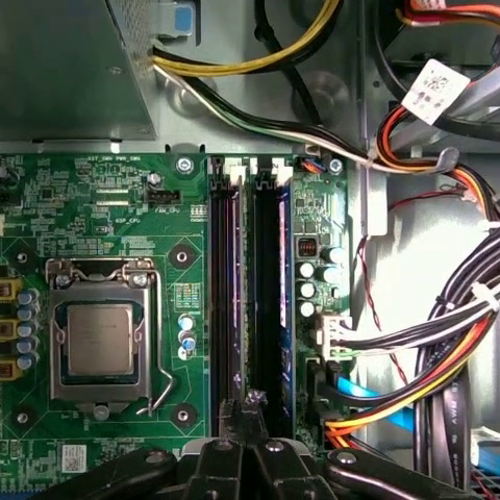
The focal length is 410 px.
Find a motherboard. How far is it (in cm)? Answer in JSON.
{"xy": [81, 301], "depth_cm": 19.0}
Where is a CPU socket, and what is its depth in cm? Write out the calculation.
Location: (102, 306)
Edges: (102, 260), (104, 402)
Apparent size = sqrt((104 - 102)**2 + (402 - 260)**2) = 142 px
Physical size ~ 6.6 cm
Depth = focal length * physical size / apparent size = 410 * 6.6 / 142 = 19.1 cm
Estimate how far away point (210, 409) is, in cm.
19.3
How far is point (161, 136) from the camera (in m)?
0.208
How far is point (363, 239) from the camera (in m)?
0.210
